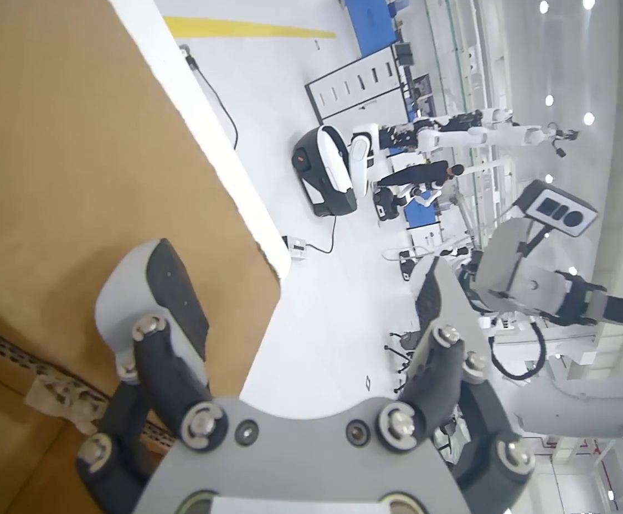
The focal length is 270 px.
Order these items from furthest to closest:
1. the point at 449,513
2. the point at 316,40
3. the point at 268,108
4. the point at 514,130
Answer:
the point at 316,40
the point at 268,108
the point at 514,130
the point at 449,513

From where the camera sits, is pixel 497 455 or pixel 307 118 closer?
pixel 497 455

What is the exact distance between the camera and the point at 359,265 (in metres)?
3.01

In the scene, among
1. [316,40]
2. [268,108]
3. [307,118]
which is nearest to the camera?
[268,108]

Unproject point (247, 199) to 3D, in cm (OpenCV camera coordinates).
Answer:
(-11.1, -10.0, 45.4)

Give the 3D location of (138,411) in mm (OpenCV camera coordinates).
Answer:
(-51, 46, 76)

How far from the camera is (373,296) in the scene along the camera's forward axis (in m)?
3.26

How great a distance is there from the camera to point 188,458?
5.6 centimetres

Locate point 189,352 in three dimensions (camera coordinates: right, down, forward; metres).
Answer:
(-0.039, 0.031, 0.084)

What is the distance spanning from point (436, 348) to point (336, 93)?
289.6 centimetres

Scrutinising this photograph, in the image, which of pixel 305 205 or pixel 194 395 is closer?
pixel 194 395

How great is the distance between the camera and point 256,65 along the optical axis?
1789mm

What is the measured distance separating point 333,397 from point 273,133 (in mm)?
1991

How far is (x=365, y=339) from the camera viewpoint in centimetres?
277.3

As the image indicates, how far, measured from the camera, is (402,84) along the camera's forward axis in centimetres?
228.5

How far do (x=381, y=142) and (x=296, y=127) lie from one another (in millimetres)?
724

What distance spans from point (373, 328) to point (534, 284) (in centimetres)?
296.9

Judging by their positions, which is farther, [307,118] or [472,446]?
[307,118]

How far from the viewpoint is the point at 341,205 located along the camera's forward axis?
208.7 centimetres

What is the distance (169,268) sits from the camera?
0.10 m

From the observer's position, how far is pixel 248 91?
166.9 centimetres

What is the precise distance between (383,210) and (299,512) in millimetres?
4221

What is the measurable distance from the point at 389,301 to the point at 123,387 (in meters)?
3.95
